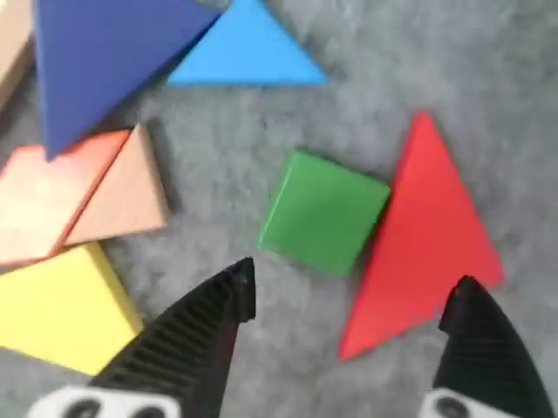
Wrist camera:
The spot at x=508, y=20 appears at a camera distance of 123 millimetres.
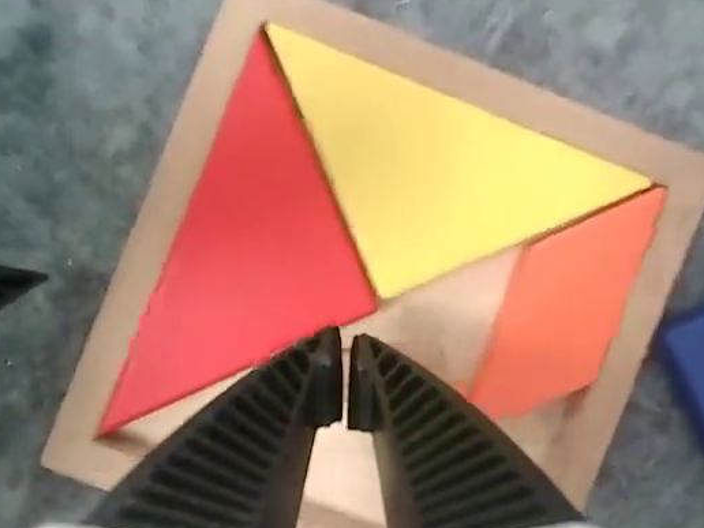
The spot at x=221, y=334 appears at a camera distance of 147 millimetres.
